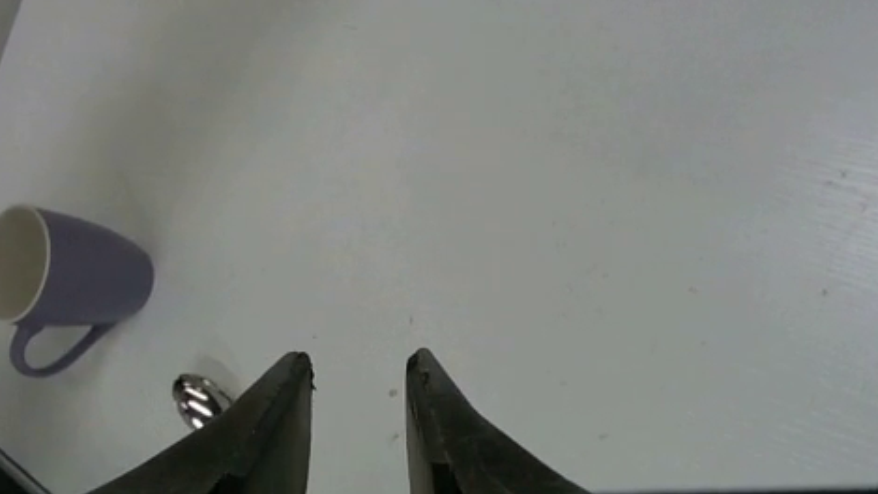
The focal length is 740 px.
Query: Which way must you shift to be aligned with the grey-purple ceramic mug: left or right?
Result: left
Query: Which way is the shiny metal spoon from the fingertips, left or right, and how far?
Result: left by 11.7 cm
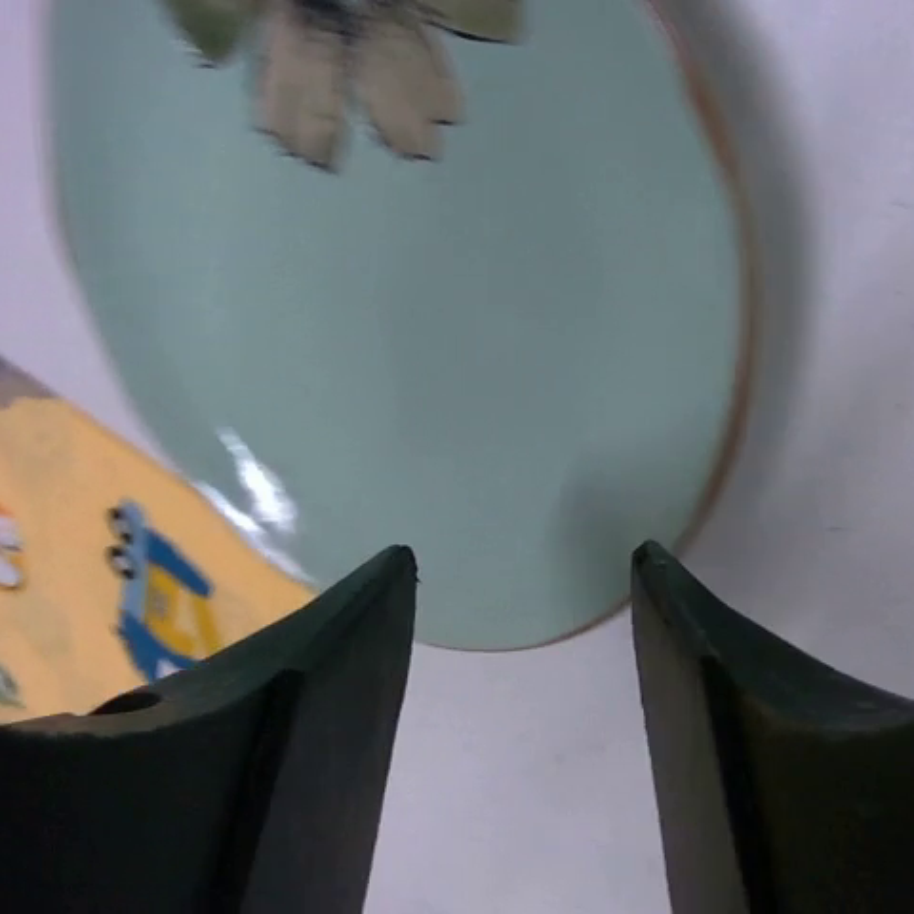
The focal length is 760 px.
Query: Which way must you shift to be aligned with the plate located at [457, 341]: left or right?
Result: left
